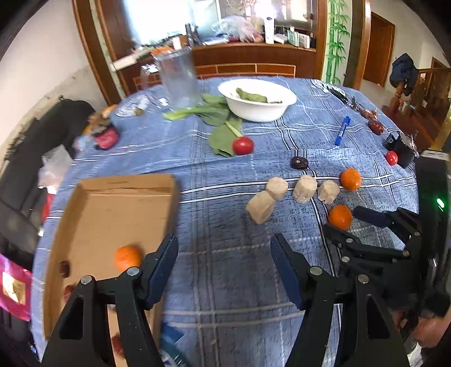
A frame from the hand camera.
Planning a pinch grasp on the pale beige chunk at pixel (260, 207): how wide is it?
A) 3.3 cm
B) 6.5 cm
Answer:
A)
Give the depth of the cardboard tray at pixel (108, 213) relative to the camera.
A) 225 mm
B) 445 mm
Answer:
A)
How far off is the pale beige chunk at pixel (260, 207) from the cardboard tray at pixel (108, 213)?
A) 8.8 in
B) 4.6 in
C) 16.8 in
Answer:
A)
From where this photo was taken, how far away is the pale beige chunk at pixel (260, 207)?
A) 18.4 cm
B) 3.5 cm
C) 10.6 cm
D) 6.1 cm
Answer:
A)
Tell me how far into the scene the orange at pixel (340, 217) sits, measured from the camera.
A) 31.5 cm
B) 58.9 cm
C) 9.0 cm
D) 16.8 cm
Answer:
D)
